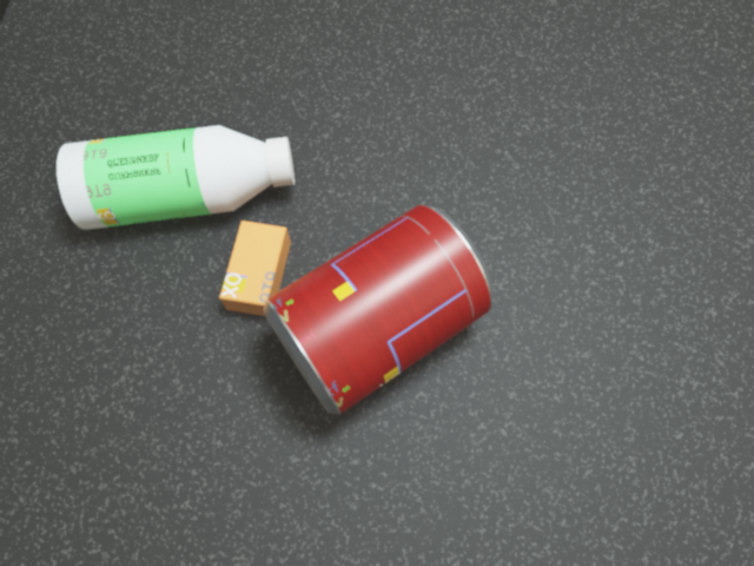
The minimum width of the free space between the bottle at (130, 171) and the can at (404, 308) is 67 mm.
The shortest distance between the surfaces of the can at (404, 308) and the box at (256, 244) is 8 mm.
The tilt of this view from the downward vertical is 22°.
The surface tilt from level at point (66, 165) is 4°.
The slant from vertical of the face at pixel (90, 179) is 63°.
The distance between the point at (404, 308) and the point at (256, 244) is 116 mm.
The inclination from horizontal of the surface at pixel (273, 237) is 0°.
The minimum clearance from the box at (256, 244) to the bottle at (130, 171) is 11 mm.
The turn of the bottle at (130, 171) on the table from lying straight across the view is 8°.
